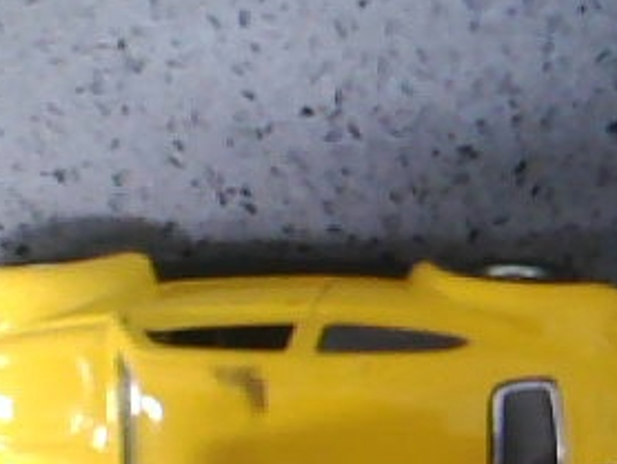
Measured from the camera, the beetle located at (300, 438) is 5.2 in away.
The depth at the spot at pixel (276, 451) is 5.2 in.
The range from the camera to the spot at pixel (185, 416) is 5.2 in.
